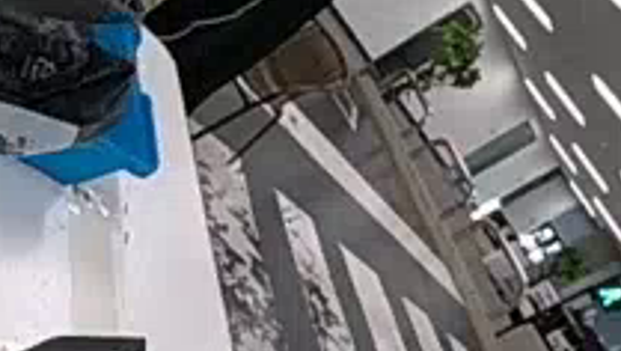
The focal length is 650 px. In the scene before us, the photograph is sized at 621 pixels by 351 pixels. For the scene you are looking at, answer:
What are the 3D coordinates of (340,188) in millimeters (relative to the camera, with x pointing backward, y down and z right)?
(-4977, 102, 239)

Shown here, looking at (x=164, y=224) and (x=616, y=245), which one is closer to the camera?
(x=164, y=224)

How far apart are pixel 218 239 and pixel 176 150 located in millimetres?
1832

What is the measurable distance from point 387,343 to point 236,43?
7.594ft

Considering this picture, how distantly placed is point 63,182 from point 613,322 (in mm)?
9358

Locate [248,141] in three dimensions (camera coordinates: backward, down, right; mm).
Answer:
(-3460, -181, -320)

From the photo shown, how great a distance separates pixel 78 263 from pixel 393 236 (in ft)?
17.44

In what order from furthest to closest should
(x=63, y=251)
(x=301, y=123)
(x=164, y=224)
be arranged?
(x=301, y=123), (x=164, y=224), (x=63, y=251)

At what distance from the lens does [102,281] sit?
0.55m

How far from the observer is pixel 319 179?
457.3 centimetres

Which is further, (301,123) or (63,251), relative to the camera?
(301,123)

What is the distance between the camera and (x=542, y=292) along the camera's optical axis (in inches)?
309.49

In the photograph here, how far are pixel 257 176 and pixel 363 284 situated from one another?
112.0cm

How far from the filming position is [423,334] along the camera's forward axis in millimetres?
4697

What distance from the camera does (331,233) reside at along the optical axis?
13.302 ft

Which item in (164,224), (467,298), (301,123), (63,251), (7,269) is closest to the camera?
(7,269)

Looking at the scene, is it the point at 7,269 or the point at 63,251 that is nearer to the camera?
the point at 7,269

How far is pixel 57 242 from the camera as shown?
0.53 metres

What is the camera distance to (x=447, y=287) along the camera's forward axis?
6.72 m

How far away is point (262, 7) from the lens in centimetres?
205.1

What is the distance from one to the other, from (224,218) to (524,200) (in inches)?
234.34

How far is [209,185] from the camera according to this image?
283.4 cm

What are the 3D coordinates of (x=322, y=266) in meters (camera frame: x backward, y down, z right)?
(-3.552, 0.497, 0.073)
